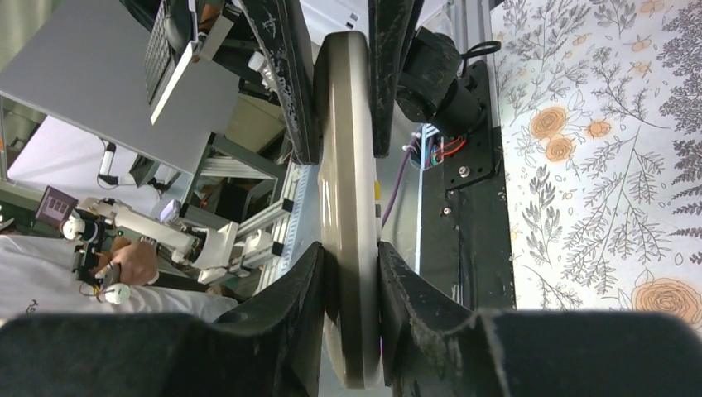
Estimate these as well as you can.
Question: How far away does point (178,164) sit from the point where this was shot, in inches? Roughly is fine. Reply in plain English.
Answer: Point (178,164) sits about 80 inches away.

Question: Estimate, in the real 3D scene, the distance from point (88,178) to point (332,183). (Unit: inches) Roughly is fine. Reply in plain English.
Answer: They're about 125 inches apart.

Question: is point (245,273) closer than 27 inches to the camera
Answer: No

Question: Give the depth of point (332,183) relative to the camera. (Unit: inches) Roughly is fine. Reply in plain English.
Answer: Roughly 5 inches.

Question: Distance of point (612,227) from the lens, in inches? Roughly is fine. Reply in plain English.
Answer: About 12 inches.

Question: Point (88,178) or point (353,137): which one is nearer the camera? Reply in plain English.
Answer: point (353,137)

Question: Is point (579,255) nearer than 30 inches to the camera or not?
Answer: Yes

